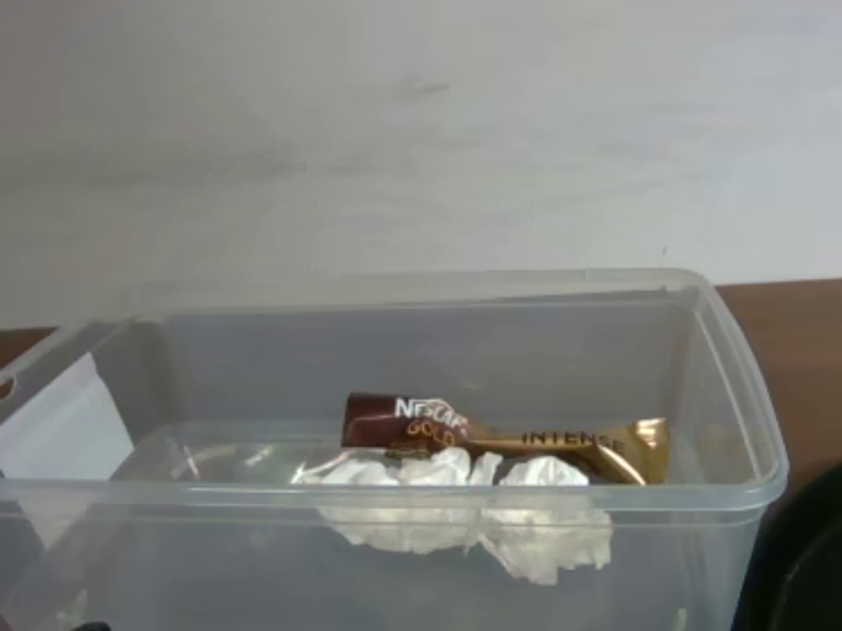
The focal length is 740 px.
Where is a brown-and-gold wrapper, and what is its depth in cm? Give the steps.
Location: (411, 427)
Opposite edges: (343, 424), (668, 453)
Size in the image = √((668 − 343)² + (453 − 424)²) = 326 px
Real size ≈ 16.6 cm
Distance = focal length × real size / size in the image = 740 × 16.6 / 326 = 37.7 cm
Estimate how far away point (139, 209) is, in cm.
58.9
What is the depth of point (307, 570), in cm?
25.7
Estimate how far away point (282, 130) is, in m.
0.56
